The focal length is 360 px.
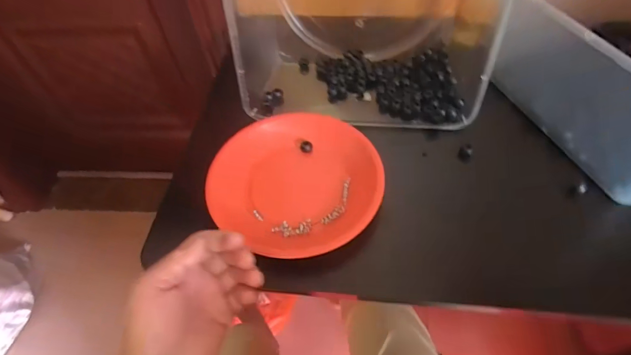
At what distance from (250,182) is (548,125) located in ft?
1.229

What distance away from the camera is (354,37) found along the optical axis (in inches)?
21.39

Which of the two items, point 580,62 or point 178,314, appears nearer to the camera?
point 178,314

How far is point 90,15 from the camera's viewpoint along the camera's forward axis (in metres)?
0.889

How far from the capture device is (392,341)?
575 mm

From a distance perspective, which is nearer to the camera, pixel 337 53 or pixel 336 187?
pixel 336 187

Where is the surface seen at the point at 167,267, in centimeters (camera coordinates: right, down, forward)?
(-10.9, 6.6, 26.7)

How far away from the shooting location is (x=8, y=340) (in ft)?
3.433

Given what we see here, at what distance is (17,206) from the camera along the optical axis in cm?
136.0

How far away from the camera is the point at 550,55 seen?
42.2cm

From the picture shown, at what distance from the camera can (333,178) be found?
44.6cm

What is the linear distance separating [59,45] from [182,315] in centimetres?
100.7

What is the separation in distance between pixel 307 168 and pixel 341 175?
4.5 centimetres

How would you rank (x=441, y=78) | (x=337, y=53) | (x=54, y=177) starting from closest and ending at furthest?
(x=441, y=78)
(x=337, y=53)
(x=54, y=177)

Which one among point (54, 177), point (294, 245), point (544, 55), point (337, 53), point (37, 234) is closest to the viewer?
point (294, 245)

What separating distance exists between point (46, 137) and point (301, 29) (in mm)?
1268

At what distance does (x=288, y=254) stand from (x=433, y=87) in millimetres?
305

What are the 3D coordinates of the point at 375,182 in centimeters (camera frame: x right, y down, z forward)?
(6.8, 0.5, 40.6)

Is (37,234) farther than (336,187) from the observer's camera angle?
Yes

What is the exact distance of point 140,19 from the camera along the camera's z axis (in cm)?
88.2

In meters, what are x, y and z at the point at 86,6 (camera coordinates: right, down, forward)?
(-0.556, -0.414, 0.879)

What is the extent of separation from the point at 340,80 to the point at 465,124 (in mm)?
181

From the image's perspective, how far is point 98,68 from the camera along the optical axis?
3.435 feet
